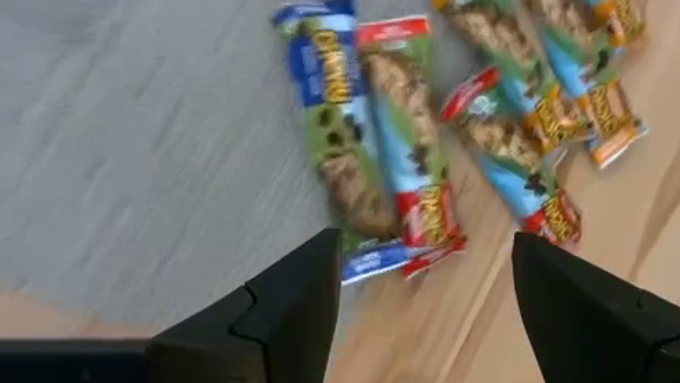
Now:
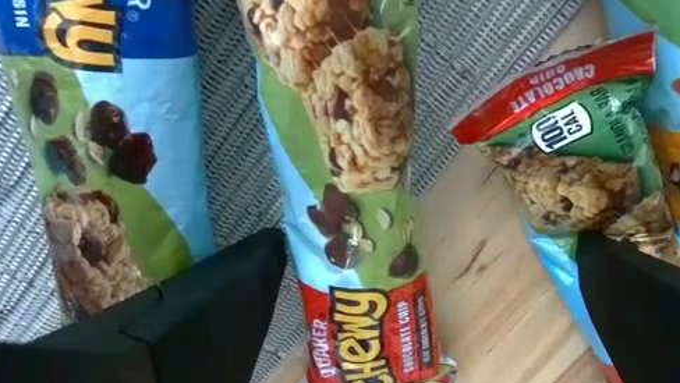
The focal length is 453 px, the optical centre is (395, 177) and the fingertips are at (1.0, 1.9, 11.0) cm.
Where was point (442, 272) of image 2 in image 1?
[455, 188]
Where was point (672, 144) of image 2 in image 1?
[529, 120]
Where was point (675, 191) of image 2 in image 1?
[536, 140]
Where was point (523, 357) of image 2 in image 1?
[493, 236]
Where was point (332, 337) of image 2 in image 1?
[420, 214]
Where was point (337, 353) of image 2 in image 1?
[423, 222]
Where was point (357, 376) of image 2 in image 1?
[433, 232]
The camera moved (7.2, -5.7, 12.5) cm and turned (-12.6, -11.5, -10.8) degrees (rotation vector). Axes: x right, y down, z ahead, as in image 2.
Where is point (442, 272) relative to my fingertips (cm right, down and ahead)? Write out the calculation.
Same point in image 1: (455, 188)
Lens distortion: small
Corrected for the turn = (455, 188) rotated by (12.6, 11.5, 10.8) degrees = (559, 107)
Shift in y = 107 - 272 = -165 px
Pixels from centre = 107 - 177 = -70 px
Depth = (focal length * move down - pixels from centre * move ahead) / shift = (453 * (-5.7) - (-70) * 12.5) / (-165) = (-2582.1 - (-875)) / (-165) = -1707.1 / (-165) = 10.3 cm
Right of the camera = (x - centre x) * depth / focal length = (442 - 395) * 10.3 / 453 = 1.1 cm
Down from the camera = (y - centre y) * depth / focal length = (272 - 177) * 10.3 / 453 = 2.2 cm
From the fingertips = (right, down, depth) - fingertips = (1.1, 2.2, 10.3) - (1.0, 1.9, 11.0) = (0.1, 0.3, -0.7) cm
Between the fingers? yes
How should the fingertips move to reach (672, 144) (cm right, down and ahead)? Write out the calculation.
Same point in image 1: (529, 120)
Lens distortion: small
Corrected for the turn = (529, 120) rotated by (12.6, 11.5, 10.8) degrees = (666, 44)
Shift in y = 44 - 144 = -100 px
Pixels from centre = 44 - 177 = -133 px
Depth = (focal length * move down - pixels from centre * move ahead) / shift = (453 * (-5.7) - (-133) * 12.5) / (-100) = (-2582.1 - (-1662.5)) / (-100) = -919.6 / (-100) = 9.2 cm
Right of the camera = (x - centre x) * depth / focal length = (672 - 395) * 9.2 / 453 = 5.6 cm
Down from the camera = (y - centre y) * depth / focal length = (144 - 177) * 9.2 / 453 = -0.7 cm
From the fingertips = (right, down, depth) - fingertips = (5.6, -0.7, 9.2) - (1.0, 1.9, 11.0) = (4.6, -2.6, -1.8) cm
Between the fingers? no
